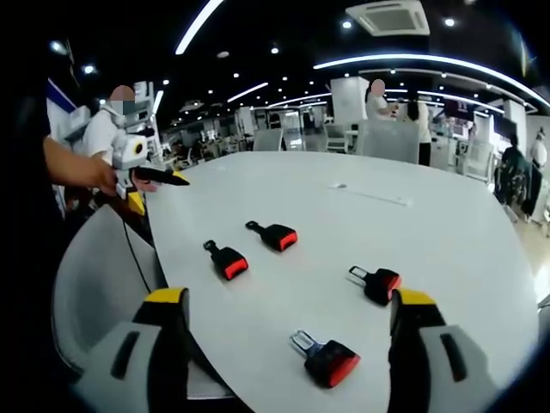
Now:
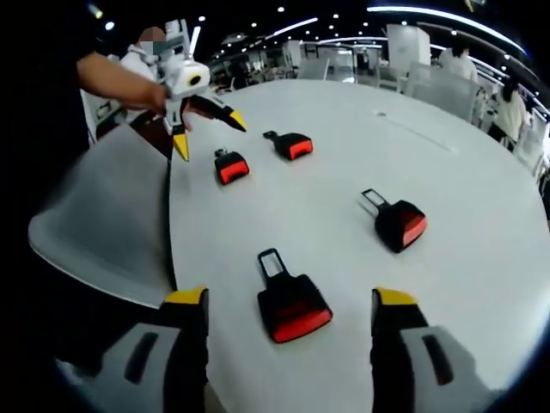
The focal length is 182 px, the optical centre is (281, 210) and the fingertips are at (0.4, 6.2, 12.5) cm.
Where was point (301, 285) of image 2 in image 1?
[332, 347]
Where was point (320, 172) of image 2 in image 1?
[308, 258]
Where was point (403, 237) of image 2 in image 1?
[387, 294]
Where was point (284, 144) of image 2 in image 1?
[272, 237]
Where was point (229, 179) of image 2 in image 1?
[232, 275]
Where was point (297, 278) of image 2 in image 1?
[327, 344]
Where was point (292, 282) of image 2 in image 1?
[325, 347]
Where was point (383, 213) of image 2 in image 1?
[369, 282]
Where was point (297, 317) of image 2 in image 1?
[339, 366]
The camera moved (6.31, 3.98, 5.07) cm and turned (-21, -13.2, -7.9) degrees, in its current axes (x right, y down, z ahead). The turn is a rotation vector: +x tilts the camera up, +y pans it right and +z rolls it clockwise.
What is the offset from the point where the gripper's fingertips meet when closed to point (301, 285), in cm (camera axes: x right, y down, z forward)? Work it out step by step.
In image 1: (332, 347)
Lens distortion: too large to triangulate
Depth ~ 13.2 cm
Right of the camera ~ 1.5 cm
Down from the camera ~ 5.8 cm
Offset = (right, down, depth) - fingertips = (1.5, 5.8, 13.2) - (0.4, 6.2, 12.5) = (1.1, -0.4, 0.7) cm
Is that point where the fingertips would close? maybe
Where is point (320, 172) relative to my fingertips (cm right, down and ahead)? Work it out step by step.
In image 1: (308, 258)
Lens distortion: small
Without the rotation = (308, 258) rotated by (21, 13.2, 7.9) degrees = (349, 197)
Parallax in x = 349 - 320 = 29 px
Pixels from centre = 349 - 281 = 68 px
Depth = (focal length * move right - pixels from centre * move ahead) / parallax = (182 * 6.31 - 68 * 5.07) / 29 = (1148.42 - 344.76) / 29 = 803.66 / 29 = 27.7 cm
Right of the camera ~ 6.2 cm
Down from the camera ~ -6.0 cm
Offset = (right, down, depth) - fingertips = (6.2, -6.0, 27.7) - (0.4, 6.2, 12.5) = (5.8, -12.2, 15.2) cm
Is that point where the fingertips would close? no
